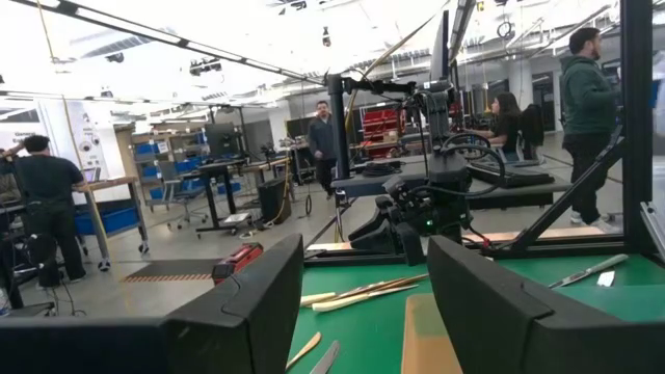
[INFO] camera range to the spot at (362,30): 15.5 feet
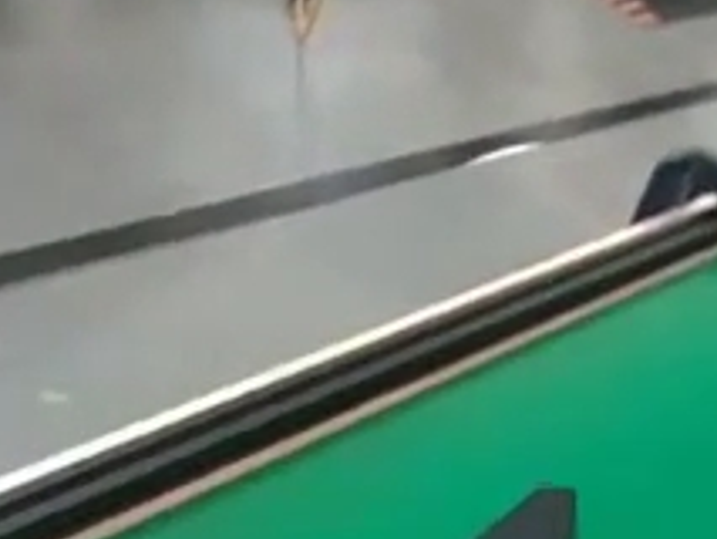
[INFO] camera range to the spot at (526,385): 1.9 feet
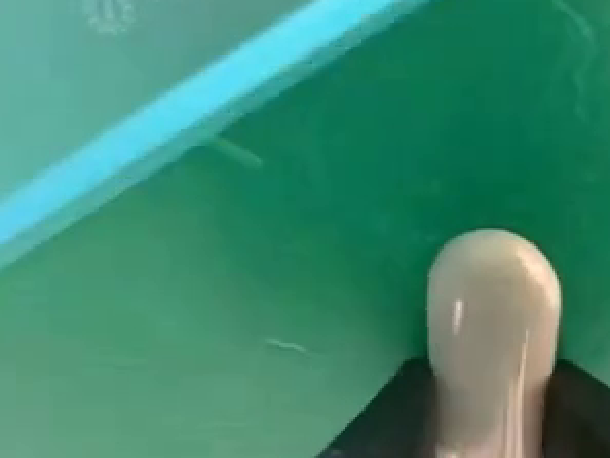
[INFO] camera range to the spot at (294,58): 0.3 feet
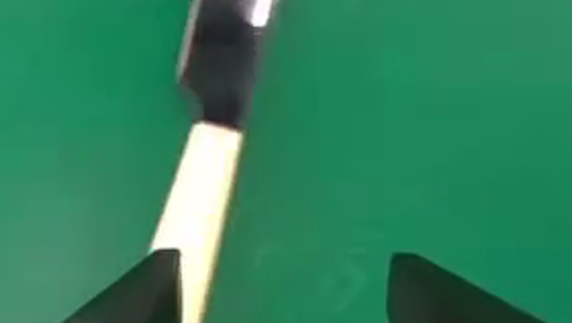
[INFO] camera range to the spot at (364,129): 0.5 feet
